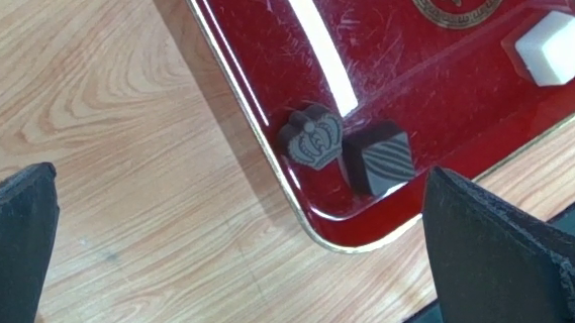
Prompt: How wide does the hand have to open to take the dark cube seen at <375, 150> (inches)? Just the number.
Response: 1.1

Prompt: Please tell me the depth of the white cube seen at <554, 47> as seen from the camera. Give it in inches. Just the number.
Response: 11.5

